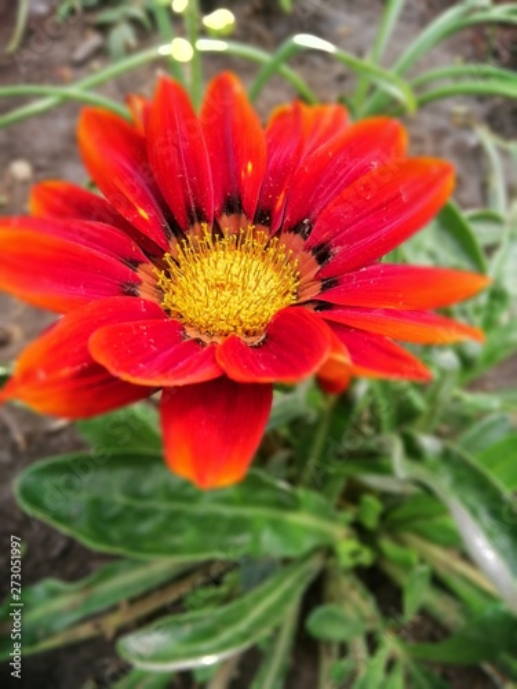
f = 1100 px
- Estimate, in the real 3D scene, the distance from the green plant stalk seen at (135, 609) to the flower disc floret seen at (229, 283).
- Around 0.110m.
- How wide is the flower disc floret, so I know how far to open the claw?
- Looks like 0.022m.
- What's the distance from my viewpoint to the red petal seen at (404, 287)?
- The depth is 0.156m.
